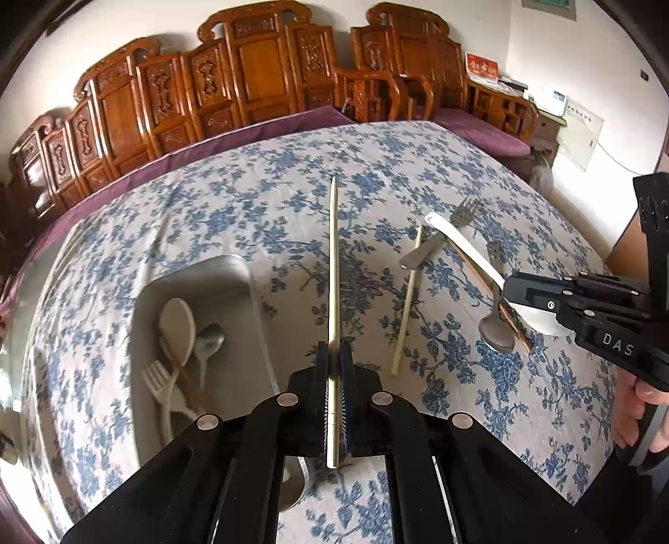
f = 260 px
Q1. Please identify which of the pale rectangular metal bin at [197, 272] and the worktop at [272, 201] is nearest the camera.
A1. the pale rectangular metal bin

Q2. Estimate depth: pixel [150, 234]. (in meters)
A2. 0.335 meters

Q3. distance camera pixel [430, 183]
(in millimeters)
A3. 380 millimeters

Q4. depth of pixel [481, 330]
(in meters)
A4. 0.213 meters

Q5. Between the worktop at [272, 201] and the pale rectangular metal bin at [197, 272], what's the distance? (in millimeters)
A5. 181 millimeters

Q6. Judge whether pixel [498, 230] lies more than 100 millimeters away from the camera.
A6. yep

